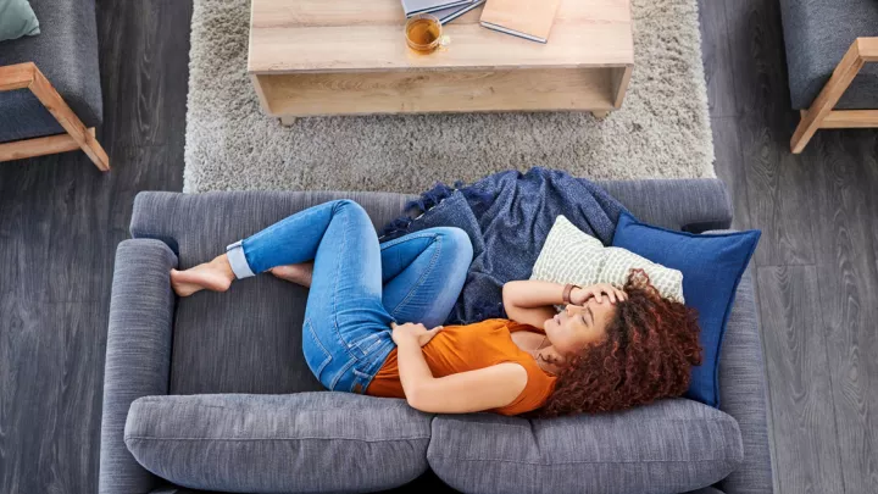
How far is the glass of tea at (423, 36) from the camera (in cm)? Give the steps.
Edge pixels: (423, 14), (423, 54)
Real span ≈ 12.1 cm
Span in the image = 54 - 14 = 40 px
Focal length ≈ 750 px
Depth = focal length * real span / span in the image = 750 * 12.1 / 40 = 226.9 cm
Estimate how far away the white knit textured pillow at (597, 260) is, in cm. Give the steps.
Edge pixels: (539, 251), (683, 274)
Real span ≈ 36.4 cm
Span in the image = sqrt((683 - 539)^2 + (274 - 251)^2) = 146 px
Depth = focal length * real span / span in the image = 750 * 36.4 / 146 = 187.0 cm
